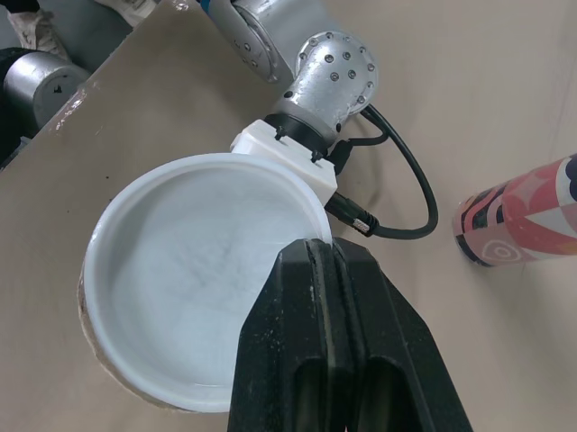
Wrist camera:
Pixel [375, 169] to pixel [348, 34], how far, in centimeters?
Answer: 11.0 centimeters
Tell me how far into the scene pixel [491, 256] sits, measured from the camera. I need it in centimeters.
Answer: 27.7 centimeters
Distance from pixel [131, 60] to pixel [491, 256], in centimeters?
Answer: 31.3 centimeters
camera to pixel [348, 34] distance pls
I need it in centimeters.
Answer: 21.7 centimeters
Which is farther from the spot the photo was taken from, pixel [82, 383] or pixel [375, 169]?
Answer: pixel [375, 169]
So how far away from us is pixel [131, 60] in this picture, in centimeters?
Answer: 25.3 centimeters
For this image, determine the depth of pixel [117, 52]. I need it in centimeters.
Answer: 25.2 centimeters
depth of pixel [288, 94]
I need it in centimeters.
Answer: 20.6 centimeters
